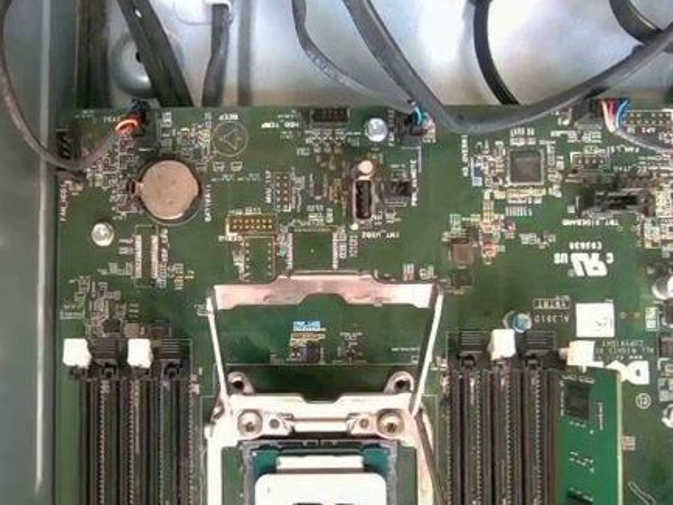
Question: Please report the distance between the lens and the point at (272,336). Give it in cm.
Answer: 21 cm

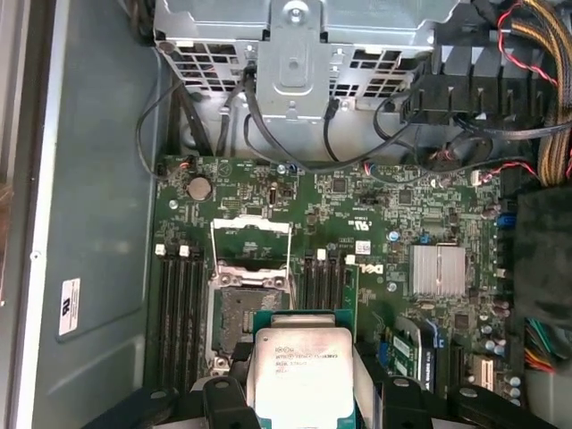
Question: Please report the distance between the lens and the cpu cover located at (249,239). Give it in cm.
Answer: 31 cm

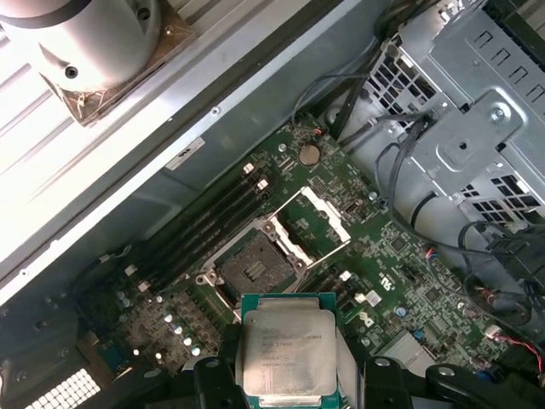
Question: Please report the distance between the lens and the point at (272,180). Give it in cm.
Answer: 34 cm

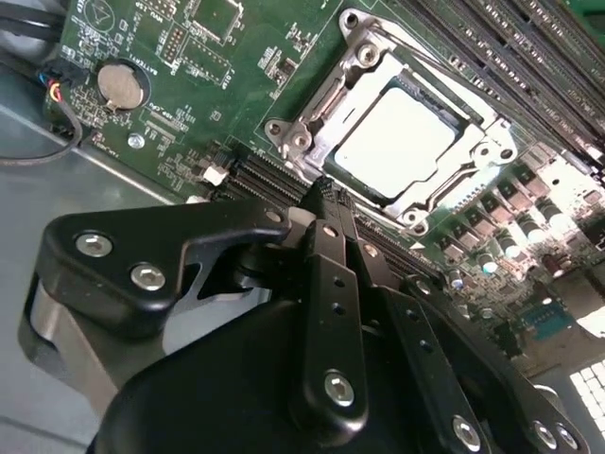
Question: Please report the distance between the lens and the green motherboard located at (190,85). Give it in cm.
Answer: 17 cm

